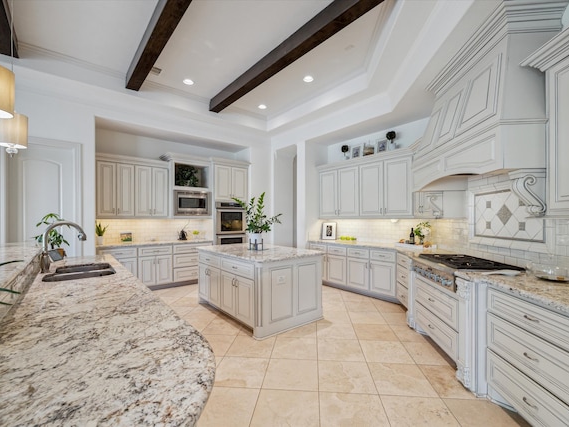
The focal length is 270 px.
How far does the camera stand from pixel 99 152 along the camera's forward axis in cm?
471

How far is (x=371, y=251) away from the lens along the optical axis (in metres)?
4.37

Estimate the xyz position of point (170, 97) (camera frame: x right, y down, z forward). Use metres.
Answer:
(-1.84, -1.87, 4.46)

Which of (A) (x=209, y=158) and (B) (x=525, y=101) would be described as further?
(A) (x=209, y=158)

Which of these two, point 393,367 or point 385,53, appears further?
point 385,53

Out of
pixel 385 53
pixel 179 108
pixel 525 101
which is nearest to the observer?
pixel 525 101

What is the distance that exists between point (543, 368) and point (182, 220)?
5529mm

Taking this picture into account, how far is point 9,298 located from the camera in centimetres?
122

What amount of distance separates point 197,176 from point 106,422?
5.51 meters

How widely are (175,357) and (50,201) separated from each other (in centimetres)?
416

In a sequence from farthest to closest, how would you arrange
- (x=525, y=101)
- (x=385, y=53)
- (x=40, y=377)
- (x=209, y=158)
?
(x=209, y=158), (x=385, y=53), (x=525, y=101), (x=40, y=377)

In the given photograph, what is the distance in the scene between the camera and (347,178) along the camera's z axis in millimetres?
5114

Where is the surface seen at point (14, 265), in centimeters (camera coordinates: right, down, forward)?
(-139, 27, 143)

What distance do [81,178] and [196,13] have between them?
9.07 feet

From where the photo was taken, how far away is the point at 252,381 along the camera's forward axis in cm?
222

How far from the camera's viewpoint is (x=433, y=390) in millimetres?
2092

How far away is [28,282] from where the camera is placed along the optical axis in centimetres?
173

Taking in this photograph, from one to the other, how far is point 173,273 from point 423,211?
429 centimetres

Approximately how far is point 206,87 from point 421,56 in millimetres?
3062

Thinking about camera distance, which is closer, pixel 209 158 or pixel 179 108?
pixel 179 108

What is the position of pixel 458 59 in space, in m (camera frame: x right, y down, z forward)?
(1.65, -1.46, 2.59)

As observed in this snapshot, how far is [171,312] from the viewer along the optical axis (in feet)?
4.09

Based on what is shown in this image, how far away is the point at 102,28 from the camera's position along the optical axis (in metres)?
3.01
